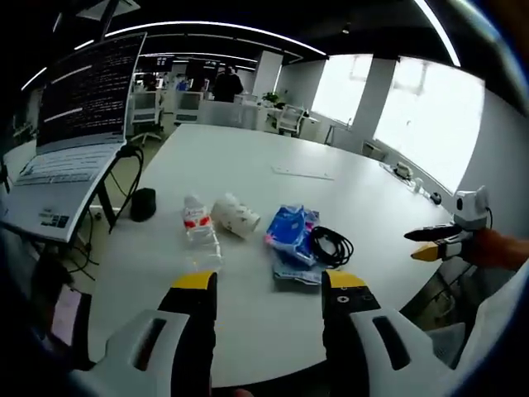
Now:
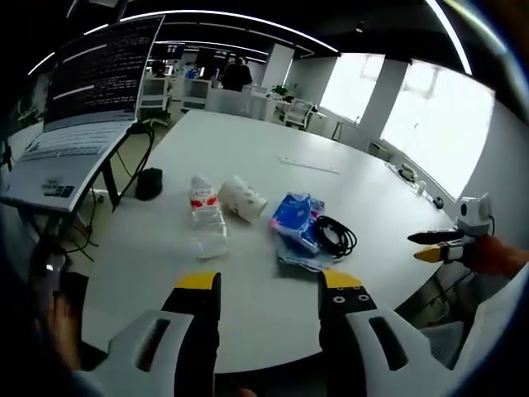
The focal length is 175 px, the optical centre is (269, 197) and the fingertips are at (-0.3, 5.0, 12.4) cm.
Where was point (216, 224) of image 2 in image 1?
[210, 245]
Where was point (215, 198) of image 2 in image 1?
[208, 218]
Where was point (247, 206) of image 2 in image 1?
[240, 223]
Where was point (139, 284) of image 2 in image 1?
[139, 305]
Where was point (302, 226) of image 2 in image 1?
[296, 240]
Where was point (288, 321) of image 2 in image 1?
[287, 333]
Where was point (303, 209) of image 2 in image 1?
[297, 222]
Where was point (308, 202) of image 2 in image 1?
[302, 214]
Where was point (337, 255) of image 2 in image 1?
[334, 265]
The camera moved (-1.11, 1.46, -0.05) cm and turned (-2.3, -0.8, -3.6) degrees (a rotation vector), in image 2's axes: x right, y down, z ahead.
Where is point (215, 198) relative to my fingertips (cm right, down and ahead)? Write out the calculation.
Same point in image 1: (208, 218)
Lens distortion: small
With the camera's turn undone = (208, 218) rotated by (2.3, 0.8, 3.6) degrees = (210, 207)
Disparity in y = 207 - 198 = 9 px, too small to triangulate
Depth ≈ 28.6 cm
Right of the camera ≈ -9.2 cm
Down from the camera ≈ 0.3 cm
From the fingertips = (right, down, depth) - fingertips = (-9.2, 0.3, 28.6) - (-0.3, 5.0, 12.4) = (-8.9, -4.7, 16.2) cm
Is that point where the fingertips would close? no
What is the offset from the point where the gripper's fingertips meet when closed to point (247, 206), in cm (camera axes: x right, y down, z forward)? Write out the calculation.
Same point in image 1: (240, 223)
Lens distortion: small
With the camera's turn undone = (240, 223) rotated by (2.3, 0.8, 3.6) degrees = (241, 214)
Disparity in y = 214 - 206 = 8 px, too small to triangulate
Depth ≈ 30.9 cm
Right of the camera = (x - centre x) · depth / focal length = (247 - 269) · 30.9 / 175 = -3.9 cm
Down from the camera = (y - centre y) · depth / focal length = (206 - 197) · 30.9 / 175 = 1.6 cm
From the fingertips = (right, down, depth) - fingertips = (-3.9, 1.6, 30.9) - (-0.3, 5.0, 12.4) = (-3.6, -3.4, 18.5) cm
Is that point where the fingertips would close? no
